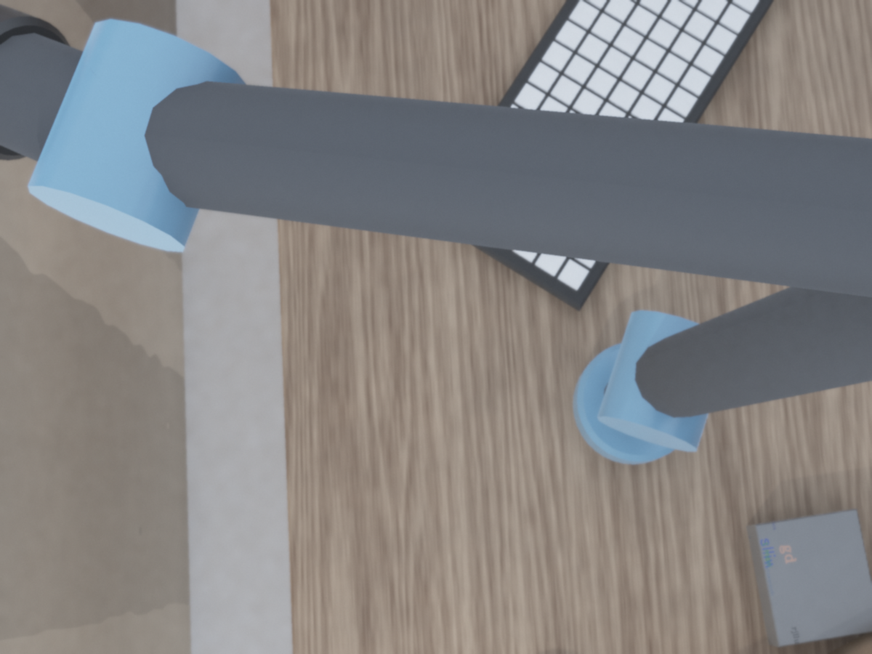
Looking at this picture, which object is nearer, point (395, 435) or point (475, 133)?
point (475, 133)

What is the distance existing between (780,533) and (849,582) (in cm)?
5.6

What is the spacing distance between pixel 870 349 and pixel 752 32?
21.57 inches

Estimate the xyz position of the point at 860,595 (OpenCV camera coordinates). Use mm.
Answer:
(287, 182, 926)

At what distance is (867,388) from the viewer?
979mm

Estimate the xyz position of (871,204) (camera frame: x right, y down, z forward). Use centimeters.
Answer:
(12.7, -3.6, 40.0)

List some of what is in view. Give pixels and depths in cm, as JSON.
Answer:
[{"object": "box", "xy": [812, 578], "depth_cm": 92.8}]

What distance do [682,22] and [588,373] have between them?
0.274 m

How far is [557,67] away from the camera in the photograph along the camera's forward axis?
39.34 inches

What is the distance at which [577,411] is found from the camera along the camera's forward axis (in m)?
0.948

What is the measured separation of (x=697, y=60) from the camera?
1.001 m

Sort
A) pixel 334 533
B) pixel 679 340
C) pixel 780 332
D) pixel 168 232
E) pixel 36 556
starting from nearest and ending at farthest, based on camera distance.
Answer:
pixel 168 232 < pixel 780 332 < pixel 679 340 < pixel 334 533 < pixel 36 556

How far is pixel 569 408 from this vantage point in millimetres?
974

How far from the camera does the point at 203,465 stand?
1804 millimetres

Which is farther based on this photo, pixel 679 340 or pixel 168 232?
pixel 679 340

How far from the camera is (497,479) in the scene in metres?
0.966

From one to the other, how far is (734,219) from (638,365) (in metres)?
0.402

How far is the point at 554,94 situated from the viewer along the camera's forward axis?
0.996m
